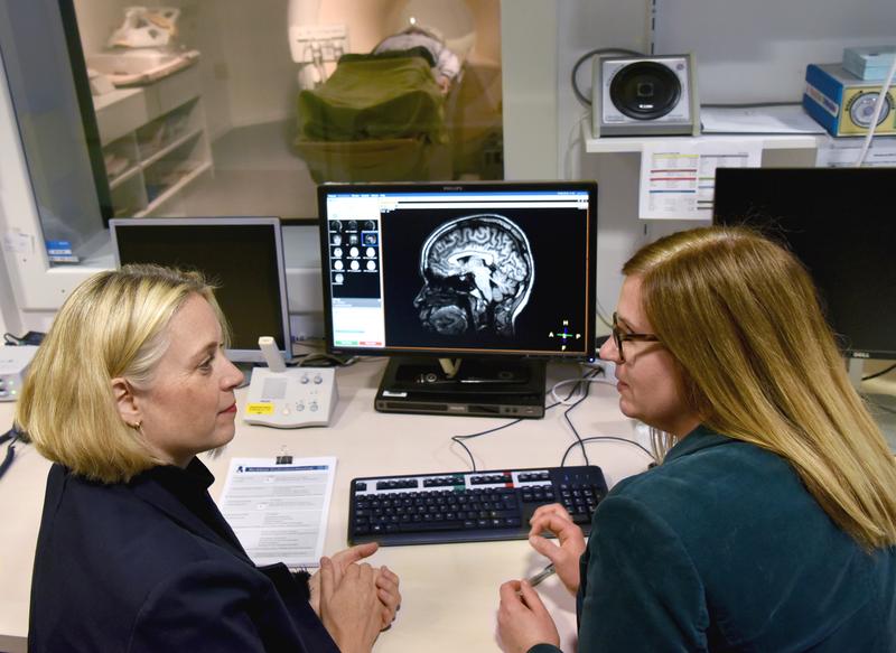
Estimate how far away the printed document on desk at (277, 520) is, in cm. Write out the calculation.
Edge pixels: (218, 504), (330, 504)
Physical size ~ 20.6 cm
Size in pixels = 330 - 218 = 112 px
Focal length ~ 850 px
Distance from the camera = focal length * physical size / size in pixels = 850 * 20.6 / 112 = 156.3 cm
